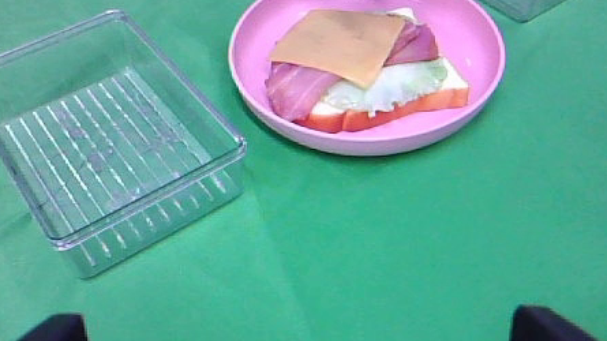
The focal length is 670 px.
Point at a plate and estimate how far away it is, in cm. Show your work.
Location: (467, 32)
Opposite edges: (229, 58), (503, 66)
Apparent span = sqrt((503 - 229)^2 + (66 - 58)^2) = 274 px
Actual span: about 20.5 cm
Distance = focal length * actual span / apparent span = 670 * 20.5 / 274 = 50.1 cm
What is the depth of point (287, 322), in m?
0.399
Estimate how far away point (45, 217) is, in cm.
45.2
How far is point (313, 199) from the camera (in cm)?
45.9
